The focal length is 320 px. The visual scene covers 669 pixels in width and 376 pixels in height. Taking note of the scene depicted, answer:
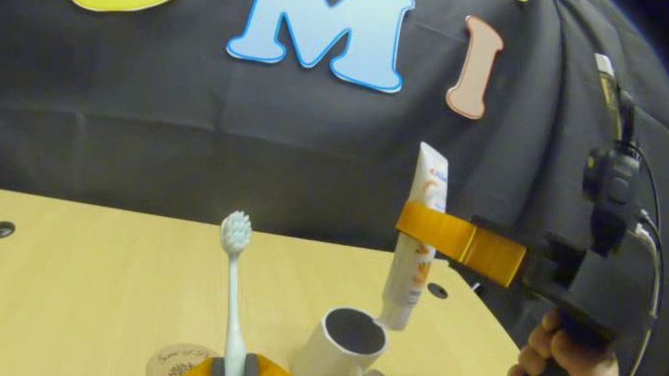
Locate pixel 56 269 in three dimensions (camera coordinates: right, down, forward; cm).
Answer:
(-43.9, 13.8, 34.9)

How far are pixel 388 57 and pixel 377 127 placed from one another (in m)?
0.213

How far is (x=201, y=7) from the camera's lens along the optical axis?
59.3 cm

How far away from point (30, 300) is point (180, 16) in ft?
2.391

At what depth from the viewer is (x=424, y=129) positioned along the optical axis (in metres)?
0.835

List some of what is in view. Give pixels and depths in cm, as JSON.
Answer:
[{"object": "pale wood-grain desktop", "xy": [27, 310], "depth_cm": 24.8}]

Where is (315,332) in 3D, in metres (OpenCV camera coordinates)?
(-0.015, 0.210, 0.374)

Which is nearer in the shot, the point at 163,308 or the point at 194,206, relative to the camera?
the point at 163,308

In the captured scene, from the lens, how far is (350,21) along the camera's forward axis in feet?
2.276

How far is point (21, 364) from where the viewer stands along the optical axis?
17.1 cm

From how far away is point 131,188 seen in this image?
0.699 metres

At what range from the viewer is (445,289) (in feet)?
2.687

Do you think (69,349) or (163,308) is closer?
(69,349)

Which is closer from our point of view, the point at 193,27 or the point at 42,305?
the point at 42,305

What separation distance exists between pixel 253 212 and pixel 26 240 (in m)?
0.563

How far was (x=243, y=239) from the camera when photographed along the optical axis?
0.524 ft

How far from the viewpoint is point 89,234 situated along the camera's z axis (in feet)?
1.566

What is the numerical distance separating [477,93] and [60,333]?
1082 mm
